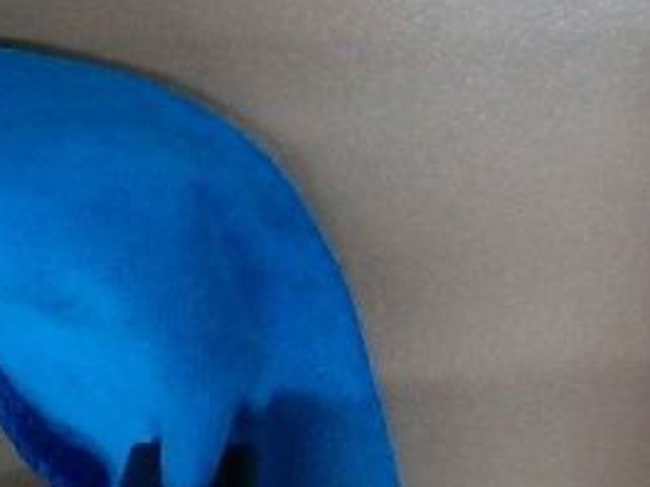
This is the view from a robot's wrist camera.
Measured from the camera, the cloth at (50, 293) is 147 mm away.
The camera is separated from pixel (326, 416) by 163 mm.
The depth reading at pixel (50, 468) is 163 mm.
